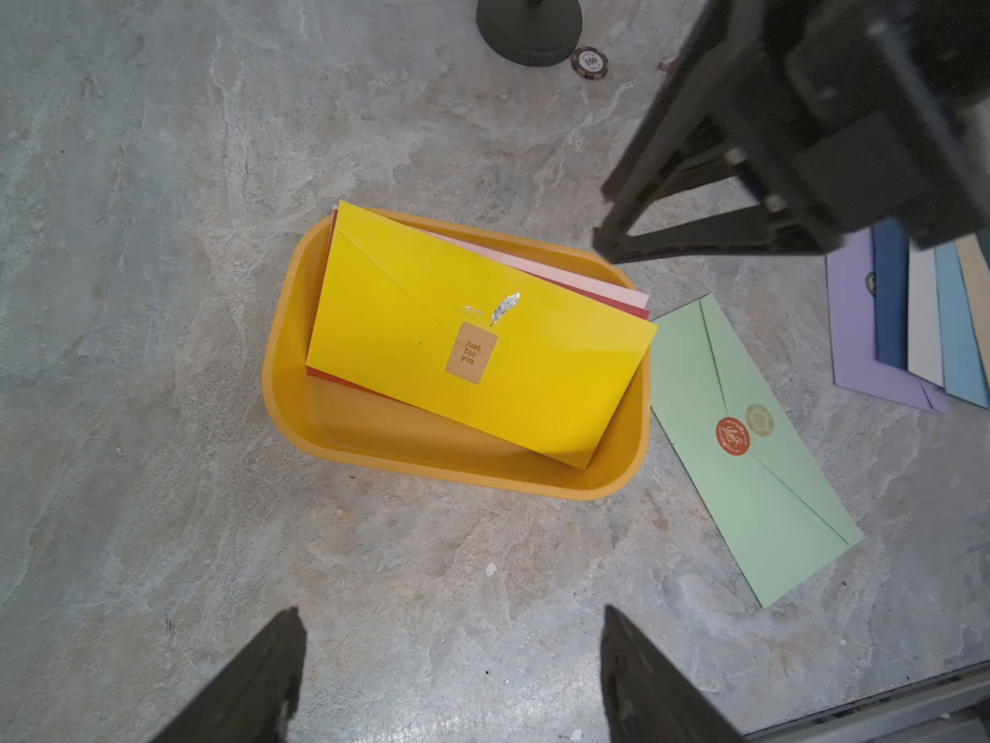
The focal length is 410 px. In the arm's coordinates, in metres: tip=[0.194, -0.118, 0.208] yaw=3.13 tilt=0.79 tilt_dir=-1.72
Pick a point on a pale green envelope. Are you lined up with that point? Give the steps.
Pale green envelope: at (768, 496)
Going straight down, the gripper lands at: (416, 559)
Error right in the image ≈ 0.279 m
Error up in the image ≈ 0.040 m
Image right, in the arm's axes = (cos(yaw), sin(yaw)) = (cos(3.13), sin(3.13)) = (-1.000, 0.012)
Image up, in the arm's axes = (-sin(yaw), cos(yaw)) = (-0.012, -1.000)
Move = error right * image right + error up * image up = 0.279 * (-1.000, 0.012) + 0.040 * (-0.012, -1.000) = (-0.279, -0.037) m
Target = tip + move = (0.194, -0.118) + (-0.279, -0.037) = (-0.085, -0.155) m
Distance to move = sqrt((-0.279)^2 + (-0.037)^2) = 0.281 m
Lined up (within 0.02 m)? 0.281 >= 0.02, so no
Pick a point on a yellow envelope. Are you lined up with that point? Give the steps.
Yellow envelope: at (533, 380)
Going straight down, the gripper lands at: (416, 559)
Error right in the image ≈ 0.074 m
Error up in the image ≈ 0.108 m
Image right, in the arm's axes = (cos(yaw), sin(yaw)) = (cos(3.13), sin(3.13)) = (-1.000, 0.012)
Image up, in the arm's axes = (-sin(yaw), cos(yaw)) = (-0.012, -1.000)
Move = error right * image right + error up * image up = 0.074 * (-1.000, 0.012) + 0.108 * (-0.012, -1.000) = (-0.075, -0.107) m
Target = tip + move = (0.194, -0.118) + (-0.075, -0.107) = (0.119, -0.225) m
Distance to move = sqrt((-0.075)^2 + (-0.107)^2) = 0.131 m
Lined up (within 0.02 m)? 0.131 >= 0.02, so no
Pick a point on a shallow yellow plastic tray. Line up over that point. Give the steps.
Shallow yellow plastic tray: at (343, 424)
Going straight down, the gripper lands at: (416, 559)
Error right in the image ≈ -0.055 m
Error up in the image ≈ 0.087 m
Image right, in the arm's axes = (cos(yaw), sin(yaw)) = (cos(3.13), sin(3.13)) = (-1.000, 0.012)
Image up, in the arm's axes = (-sin(yaw), cos(yaw)) = (-0.012, -1.000)
Move = error right * image right + error up * image up = -0.055 * (-1.000, 0.012) + 0.087 * (-0.012, -1.000) = (0.054, -0.088) m
Target = tip + move = (0.194, -0.118) + (0.054, -0.088) = (0.248, -0.206) m
Distance to move = sqrt(0.054^2 + (-0.088)^2) = 0.103 m
Lined up before moving (within 0.02 m)? 0.103 >= 0.02, so no
